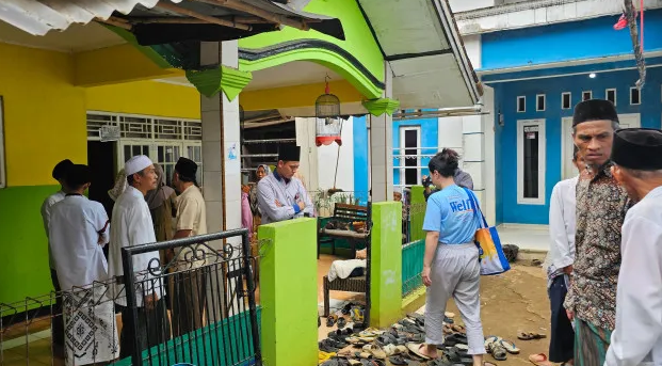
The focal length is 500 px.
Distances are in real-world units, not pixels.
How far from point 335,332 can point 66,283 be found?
2.86 meters

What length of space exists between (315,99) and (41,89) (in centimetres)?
426

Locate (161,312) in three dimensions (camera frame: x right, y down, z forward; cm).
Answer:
(-112, 85, 327)

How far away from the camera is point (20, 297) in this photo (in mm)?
5825

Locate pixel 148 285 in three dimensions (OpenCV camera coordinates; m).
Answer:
(-1.36, 0.76, 3.68)

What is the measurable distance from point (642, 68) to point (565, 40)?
197 centimetres

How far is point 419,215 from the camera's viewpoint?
8.10 m

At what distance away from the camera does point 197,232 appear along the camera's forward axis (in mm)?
4742

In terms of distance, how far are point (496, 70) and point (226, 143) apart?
8.21 m

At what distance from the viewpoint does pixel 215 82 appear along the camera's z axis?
13.9 ft

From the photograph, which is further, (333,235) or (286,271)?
(333,235)

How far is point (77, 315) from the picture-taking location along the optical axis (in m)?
3.46

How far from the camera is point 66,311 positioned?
9.39 feet

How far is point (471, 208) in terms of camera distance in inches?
184

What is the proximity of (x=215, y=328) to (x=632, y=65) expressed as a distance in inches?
418

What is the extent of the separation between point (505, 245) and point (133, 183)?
8.35 meters

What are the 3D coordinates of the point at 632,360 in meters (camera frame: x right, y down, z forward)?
(1.23, 0.72, 2.09)

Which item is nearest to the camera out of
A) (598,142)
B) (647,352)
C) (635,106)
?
(647,352)

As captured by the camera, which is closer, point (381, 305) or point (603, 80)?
point (381, 305)

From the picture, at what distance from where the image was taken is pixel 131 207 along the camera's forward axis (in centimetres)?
389

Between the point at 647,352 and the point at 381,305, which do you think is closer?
the point at 647,352

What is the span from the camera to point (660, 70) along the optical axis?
37.5 feet

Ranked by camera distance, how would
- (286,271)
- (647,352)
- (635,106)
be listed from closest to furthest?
(647,352), (286,271), (635,106)
